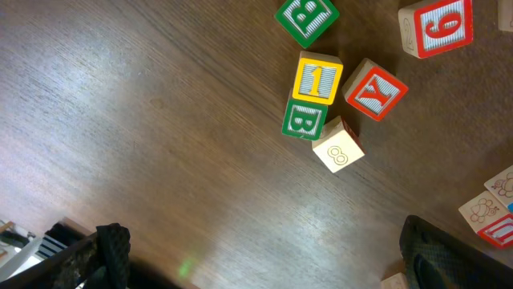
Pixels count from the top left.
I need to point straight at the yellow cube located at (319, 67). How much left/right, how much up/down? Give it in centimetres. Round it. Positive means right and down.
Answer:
(+4, -4)
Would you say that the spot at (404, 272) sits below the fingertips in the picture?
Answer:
yes
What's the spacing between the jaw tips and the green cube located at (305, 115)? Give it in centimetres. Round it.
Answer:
12
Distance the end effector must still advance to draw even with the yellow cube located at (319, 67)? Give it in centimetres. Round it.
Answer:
11
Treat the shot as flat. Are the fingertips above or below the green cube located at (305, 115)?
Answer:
below
